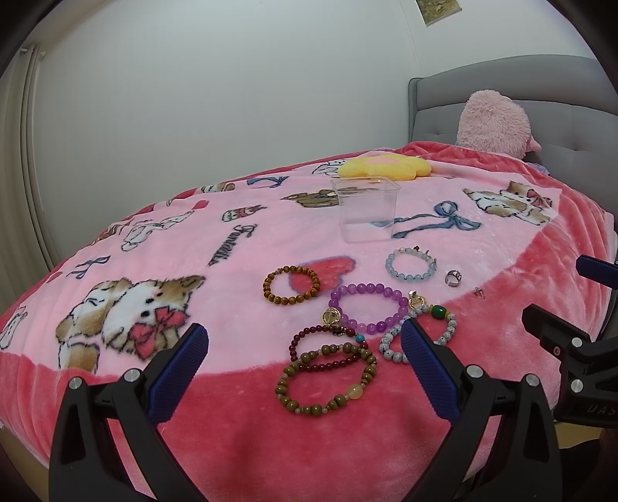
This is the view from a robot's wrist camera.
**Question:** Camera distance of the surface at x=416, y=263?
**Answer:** Around 0.266 metres.

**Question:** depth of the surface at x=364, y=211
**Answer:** 0.312 metres from the camera.

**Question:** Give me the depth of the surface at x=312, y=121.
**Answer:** 1.279 metres.

